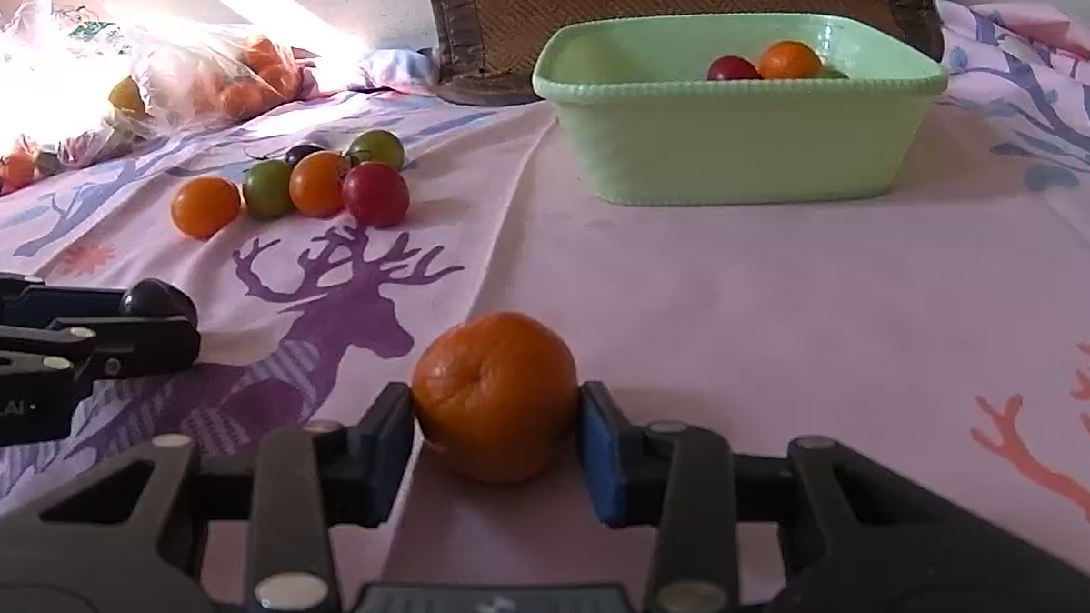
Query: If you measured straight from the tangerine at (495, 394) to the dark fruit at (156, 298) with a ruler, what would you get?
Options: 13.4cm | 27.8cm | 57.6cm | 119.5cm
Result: 13.4cm
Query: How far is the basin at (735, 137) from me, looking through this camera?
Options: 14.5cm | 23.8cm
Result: 23.8cm
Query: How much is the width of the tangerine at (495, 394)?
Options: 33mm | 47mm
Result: 33mm
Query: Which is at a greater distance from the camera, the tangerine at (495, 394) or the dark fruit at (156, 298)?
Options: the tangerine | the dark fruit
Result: the dark fruit
